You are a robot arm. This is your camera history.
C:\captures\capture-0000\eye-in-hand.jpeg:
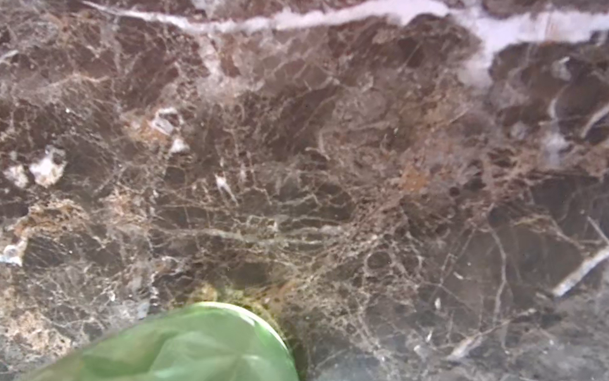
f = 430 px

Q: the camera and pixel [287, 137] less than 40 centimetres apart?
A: Yes
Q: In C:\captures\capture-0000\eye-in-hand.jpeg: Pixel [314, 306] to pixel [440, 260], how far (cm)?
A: Approximately 4.7 centimetres
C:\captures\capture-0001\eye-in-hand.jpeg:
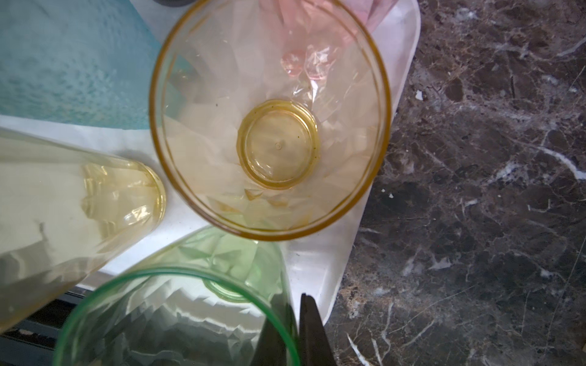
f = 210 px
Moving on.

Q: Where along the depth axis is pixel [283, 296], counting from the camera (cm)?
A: Approximately 8.8 centimetres
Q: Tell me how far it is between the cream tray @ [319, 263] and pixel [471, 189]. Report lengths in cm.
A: Approximately 14.1 centimetres
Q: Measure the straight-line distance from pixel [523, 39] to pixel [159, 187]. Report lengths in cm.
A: Approximately 30.9 centimetres
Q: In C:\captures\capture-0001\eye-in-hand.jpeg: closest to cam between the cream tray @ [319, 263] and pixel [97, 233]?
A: Pixel [97, 233]
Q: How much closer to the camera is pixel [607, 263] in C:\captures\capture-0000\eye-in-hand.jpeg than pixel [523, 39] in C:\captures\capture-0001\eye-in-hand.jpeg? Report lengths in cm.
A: 3.3 centimetres
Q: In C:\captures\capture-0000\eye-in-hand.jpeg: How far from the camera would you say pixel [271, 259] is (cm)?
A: Approximately 15.6 centimetres
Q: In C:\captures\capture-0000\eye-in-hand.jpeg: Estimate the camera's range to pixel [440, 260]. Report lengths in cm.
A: Approximately 14.4 centimetres
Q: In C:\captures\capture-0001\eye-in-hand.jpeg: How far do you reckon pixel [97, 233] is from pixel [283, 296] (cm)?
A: Approximately 9.1 centimetres
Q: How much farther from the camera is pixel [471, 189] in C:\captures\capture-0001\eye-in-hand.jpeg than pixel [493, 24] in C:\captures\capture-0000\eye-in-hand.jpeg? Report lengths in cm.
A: 3.2 centimetres
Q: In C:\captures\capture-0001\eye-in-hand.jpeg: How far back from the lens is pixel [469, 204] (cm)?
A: Approximately 17.5 centimetres
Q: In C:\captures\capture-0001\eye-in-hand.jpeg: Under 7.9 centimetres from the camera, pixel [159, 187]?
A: No
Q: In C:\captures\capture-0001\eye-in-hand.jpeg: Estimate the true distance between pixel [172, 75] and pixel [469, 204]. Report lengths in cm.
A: Approximately 22.5 centimetres
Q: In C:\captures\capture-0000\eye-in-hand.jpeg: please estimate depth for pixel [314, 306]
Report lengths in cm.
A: Approximately 15.3 centimetres
